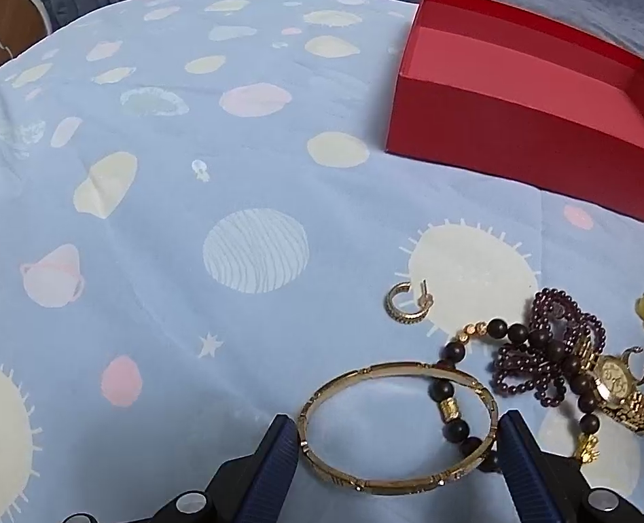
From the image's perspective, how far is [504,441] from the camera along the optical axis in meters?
0.099

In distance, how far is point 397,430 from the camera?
0.423 ft

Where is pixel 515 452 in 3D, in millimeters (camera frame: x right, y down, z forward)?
(48, 48, 90)

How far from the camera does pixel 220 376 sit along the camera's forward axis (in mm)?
141

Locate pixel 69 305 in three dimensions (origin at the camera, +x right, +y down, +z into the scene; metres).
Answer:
(-0.111, 0.015, 0.158)

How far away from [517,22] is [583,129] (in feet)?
0.771

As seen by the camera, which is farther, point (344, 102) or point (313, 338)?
point (344, 102)

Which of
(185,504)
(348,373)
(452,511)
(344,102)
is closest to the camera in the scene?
(185,504)

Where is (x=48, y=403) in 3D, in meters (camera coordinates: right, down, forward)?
(-0.109, 0.049, 0.131)

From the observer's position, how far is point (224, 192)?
20.0 centimetres

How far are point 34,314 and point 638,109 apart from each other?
49.4cm

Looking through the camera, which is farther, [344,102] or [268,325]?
[344,102]

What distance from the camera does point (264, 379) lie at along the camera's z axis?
0.461 ft

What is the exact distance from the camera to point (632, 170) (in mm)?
179

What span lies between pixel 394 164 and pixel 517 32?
0.259m

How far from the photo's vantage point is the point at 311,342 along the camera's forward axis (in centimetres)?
15.0

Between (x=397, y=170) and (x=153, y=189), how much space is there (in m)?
0.127

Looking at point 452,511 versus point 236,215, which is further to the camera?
point 236,215

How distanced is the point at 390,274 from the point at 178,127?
0.163 metres

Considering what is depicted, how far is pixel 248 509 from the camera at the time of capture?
75 millimetres

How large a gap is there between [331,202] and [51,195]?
162mm

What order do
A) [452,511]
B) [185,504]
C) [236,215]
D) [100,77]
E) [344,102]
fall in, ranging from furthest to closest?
[100,77], [344,102], [236,215], [452,511], [185,504]

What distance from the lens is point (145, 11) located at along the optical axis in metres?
0.424
